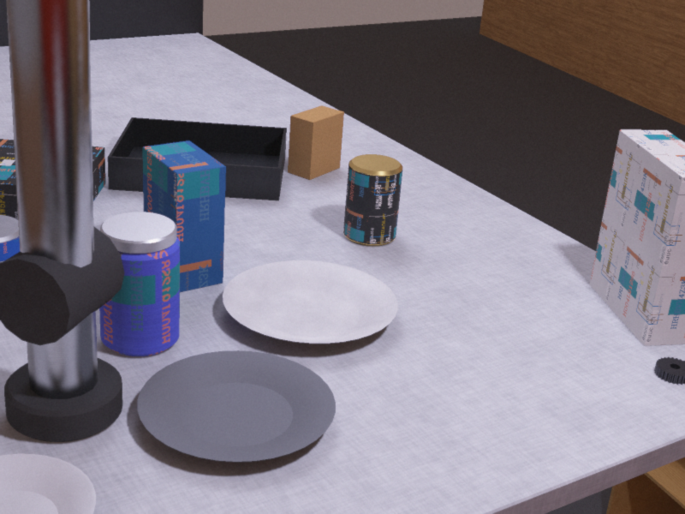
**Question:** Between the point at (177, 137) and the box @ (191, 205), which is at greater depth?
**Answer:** point at (177, 137)

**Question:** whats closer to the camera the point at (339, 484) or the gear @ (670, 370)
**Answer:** point at (339, 484)

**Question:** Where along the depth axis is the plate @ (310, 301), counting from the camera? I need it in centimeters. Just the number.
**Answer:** 124.1

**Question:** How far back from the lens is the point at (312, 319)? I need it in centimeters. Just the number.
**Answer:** 120.1

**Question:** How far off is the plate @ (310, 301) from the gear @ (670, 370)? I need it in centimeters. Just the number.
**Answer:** 42.2

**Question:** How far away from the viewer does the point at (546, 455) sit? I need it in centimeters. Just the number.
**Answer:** 99.9

